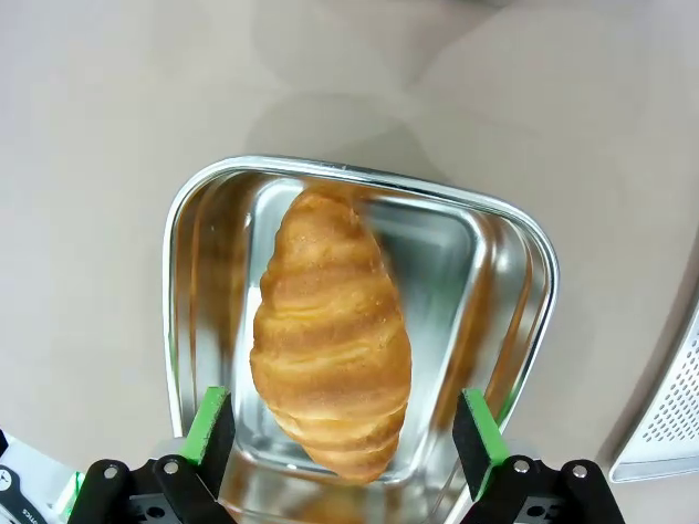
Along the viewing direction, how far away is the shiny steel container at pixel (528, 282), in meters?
0.133

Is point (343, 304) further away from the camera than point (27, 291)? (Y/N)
N

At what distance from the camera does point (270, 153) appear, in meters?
0.163

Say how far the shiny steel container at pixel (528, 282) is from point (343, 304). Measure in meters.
0.067

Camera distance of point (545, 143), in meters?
0.152

